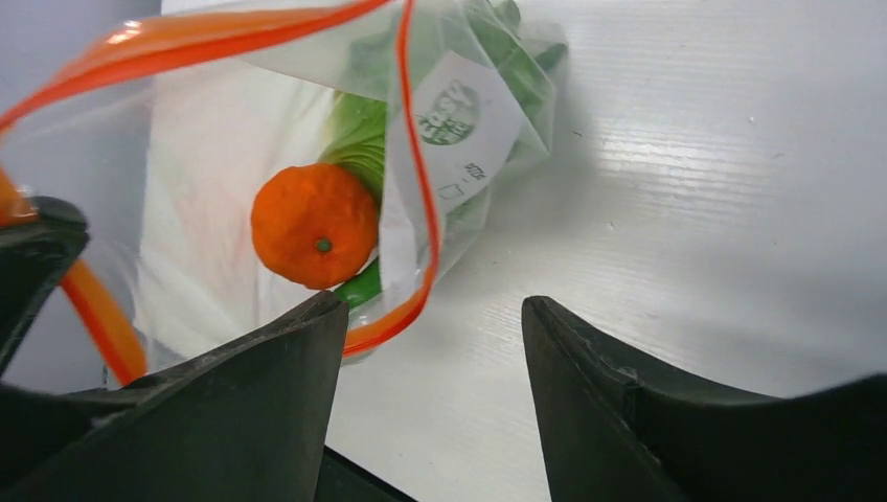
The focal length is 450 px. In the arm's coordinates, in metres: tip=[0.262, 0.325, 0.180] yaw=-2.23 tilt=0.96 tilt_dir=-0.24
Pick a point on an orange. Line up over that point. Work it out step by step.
Orange: at (314, 225)
Spot straight below the gripper: (567, 272)
Error right in the image ≈ -0.102 m
Error up in the image ≈ 0.029 m
Image right, in the arm's axes = (cos(yaw), sin(yaw)) = (cos(-2.23), sin(-2.23)) = (-0.612, -0.790)
Image up, in the arm's axes = (-sin(yaw), cos(yaw)) = (0.790, -0.612)
Move = error right · image right + error up · image up = -0.102 · (-0.612, -0.790) + 0.029 · (0.790, -0.612) = (0.085, 0.063) m
Target = tip + move = (0.262, 0.325) + (0.085, 0.063) = (0.347, 0.388) m
Length of the move = √(0.085² + 0.063²) = 0.106 m
Lined up before moving (within 0.02 m)? 0.106 ≥ 0.02, so no
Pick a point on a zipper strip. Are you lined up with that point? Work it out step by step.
Zipper strip: at (432, 232)
Spot straight below the gripper: (567, 272)
Error right in the image ≈ -0.015 m
Error up in the image ≈ 0.024 m
Image right, in the arm's axes = (cos(yaw), sin(yaw)) = (cos(-2.23), sin(-2.23)) = (-0.612, -0.790)
Image up, in the arm's axes = (-sin(yaw), cos(yaw)) = (0.790, -0.612)
Move = error right · image right + error up · image up = -0.015 · (-0.612, -0.790) + 0.024 · (0.790, -0.612) = (0.028, -0.003) m
Target = tip + move = (0.262, 0.325) + (0.028, -0.003) = (0.290, 0.322) m
Length of the move = √(0.028² + (-0.003)²) = 0.028 m
Lined up (within 0.02 m)? 0.028 ≥ 0.02, so no
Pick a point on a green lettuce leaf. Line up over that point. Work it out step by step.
Green lettuce leaf: at (361, 141)
Spot straight below the gripper: (567, 272)
Error right in the image ≈ -0.094 m
Error up in the image ≈ 0.077 m
Image right, in the arm's axes = (cos(yaw), sin(yaw)) = (cos(-2.23), sin(-2.23)) = (-0.612, -0.790)
Image up, in the arm's axes = (-sin(yaw), cos(yaw)) = (0.790, -0.612)
Move = error right · image right + error up · image up = -0.094 · (-0.612, -0.790) + 0.077 · (0.790, -0.612) = (0.118, 0.027) m
Target = tip + move = (0.262, 0.325) + (0.118, 0.027) = (0.380, 0.352) m
Length of the move = √(0.118² + 0.027²) = 0.121 m
Lined up before moving (within 0.02 m)? 0.121 ≥ 0.02, so no
